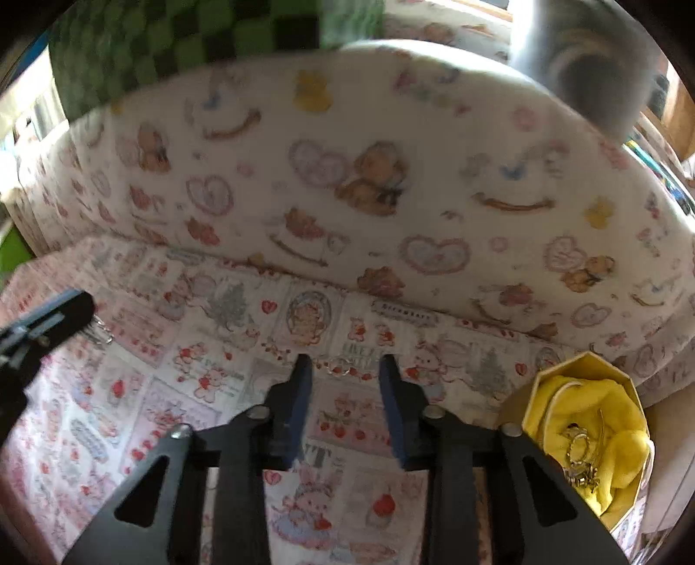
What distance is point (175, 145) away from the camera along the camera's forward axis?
107 mm

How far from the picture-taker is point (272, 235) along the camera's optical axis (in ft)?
0.50

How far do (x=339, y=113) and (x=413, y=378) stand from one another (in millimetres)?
138

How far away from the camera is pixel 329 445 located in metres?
0.12

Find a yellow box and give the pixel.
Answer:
(586, 439)

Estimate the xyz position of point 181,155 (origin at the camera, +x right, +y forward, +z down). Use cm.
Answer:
(-9.1, 11.2, -7.6)

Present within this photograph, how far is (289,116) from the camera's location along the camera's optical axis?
8.8cm

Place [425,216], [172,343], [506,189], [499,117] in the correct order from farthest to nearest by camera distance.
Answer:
[172,343], [425,216], [506,189], [499,117]

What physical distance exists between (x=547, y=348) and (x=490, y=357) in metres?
0.06

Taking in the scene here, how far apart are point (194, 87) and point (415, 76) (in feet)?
0.31

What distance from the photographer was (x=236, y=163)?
113 millimetres

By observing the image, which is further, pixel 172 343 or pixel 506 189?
pixel 172 343

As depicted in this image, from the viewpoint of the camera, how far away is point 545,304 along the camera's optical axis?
0.14m

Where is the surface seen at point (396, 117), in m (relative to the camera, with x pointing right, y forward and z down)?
(0.018, 0.080, -0.064)

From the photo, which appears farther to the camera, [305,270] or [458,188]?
[305,270]

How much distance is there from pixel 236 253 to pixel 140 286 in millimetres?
89

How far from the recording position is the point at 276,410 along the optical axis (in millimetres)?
83

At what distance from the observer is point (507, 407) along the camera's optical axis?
125 millimetres
